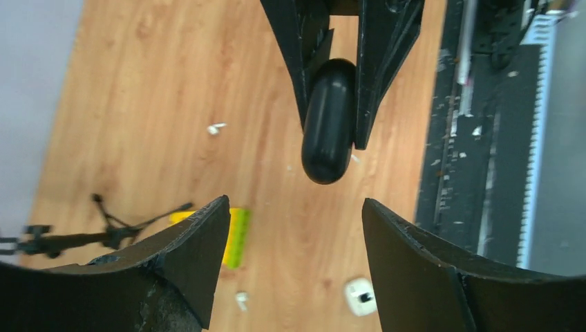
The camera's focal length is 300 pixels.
**Question:** How much space is there between your fingertips and the yellow block at (238, 214)?
**Answer:** 358mm

